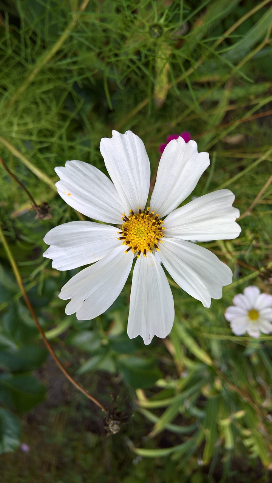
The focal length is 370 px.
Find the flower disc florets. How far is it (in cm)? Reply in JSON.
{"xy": [142, 231], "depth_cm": 14.4}
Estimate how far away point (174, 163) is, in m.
0.128
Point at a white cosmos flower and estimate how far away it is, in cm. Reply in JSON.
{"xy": [141, 234], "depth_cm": 14.3}
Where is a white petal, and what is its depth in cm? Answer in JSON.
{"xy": [149, 301], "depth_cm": 14.0}
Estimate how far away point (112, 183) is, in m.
0.136
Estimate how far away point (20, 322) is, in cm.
20.5
